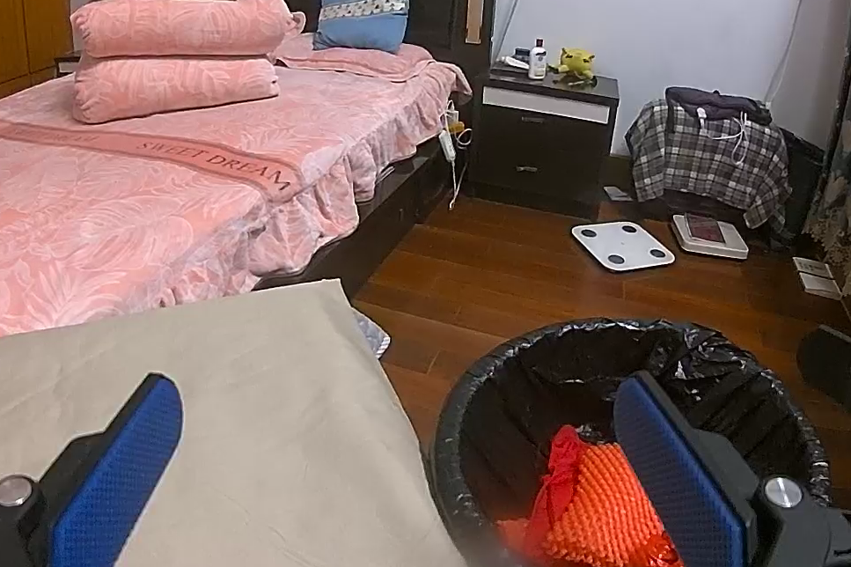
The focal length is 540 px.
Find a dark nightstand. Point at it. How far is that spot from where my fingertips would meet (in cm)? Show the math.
Where the fingertips would meet: at (398, 376), depth ≈ 13.1 cm
Dark nightstand: at (544, 134), depth ≈ 185.9 cm
Ahead = object depth − fingertip depth = 185.9 − 13.1 = 172.8 cm
Right of the fingertips ≈ 51.3 cm
Down from the fingertips ≈ -39.1 cm
Distance = √(ahead² + right² + down²) = √(172.8² + 51.3² + (-39.1)²) = 184.4 cm
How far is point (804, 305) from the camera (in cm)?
143.1
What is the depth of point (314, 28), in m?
2.274
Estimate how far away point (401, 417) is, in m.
0.444
